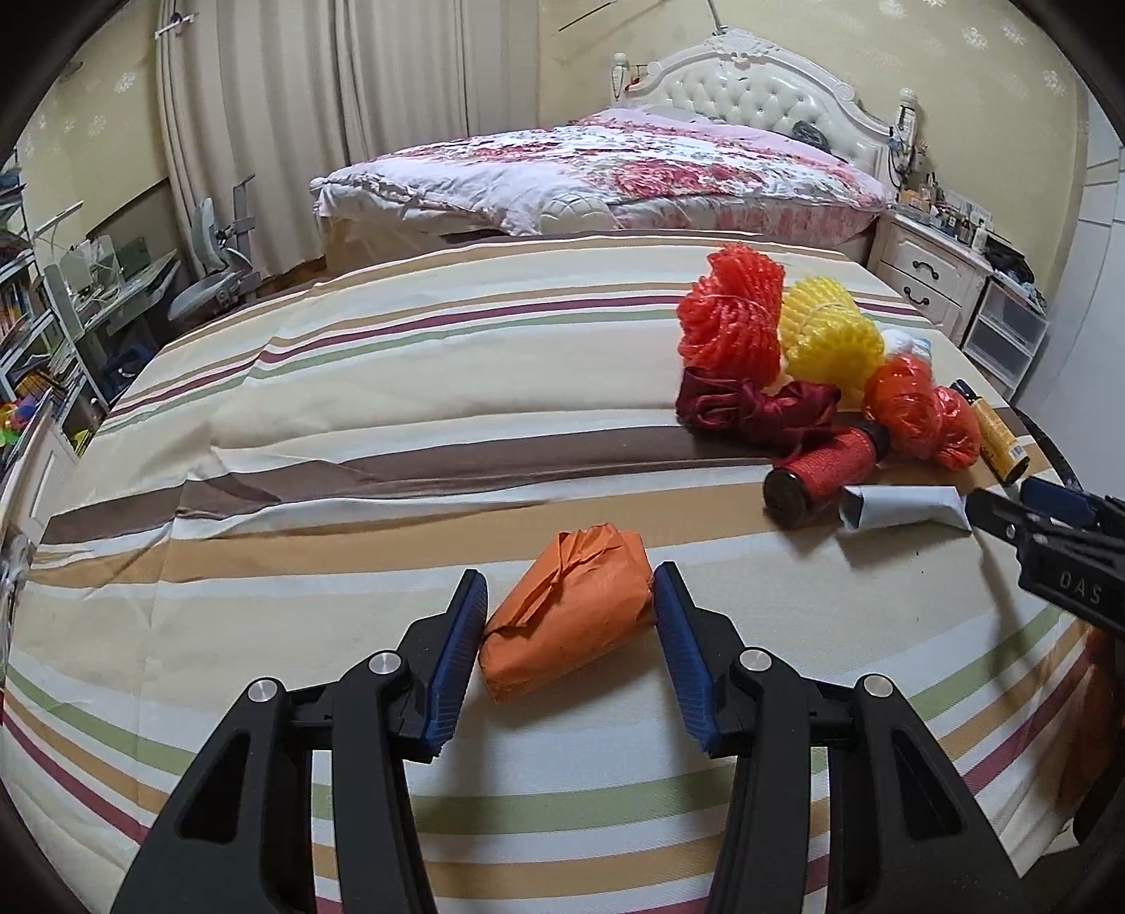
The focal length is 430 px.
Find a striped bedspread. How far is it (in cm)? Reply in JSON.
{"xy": [294, 486], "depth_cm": 16.4}
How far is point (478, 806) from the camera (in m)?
0.090
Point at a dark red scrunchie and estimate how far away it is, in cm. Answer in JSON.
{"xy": [791, 420], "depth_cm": 15.6}
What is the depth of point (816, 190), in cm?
84.7
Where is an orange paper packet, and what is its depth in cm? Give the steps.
Location: (583, 597)
Endpoints: (537, 559), (588, 662)
Apparent span = sqrt((588 - 537)^2 + (662 - 559)^2) = 115 px
True span: about 3.1 cm
Distance = focal length * true span / apparent span = 430 * 3.1 / 115 = 11.6 cm
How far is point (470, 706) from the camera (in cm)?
11.1
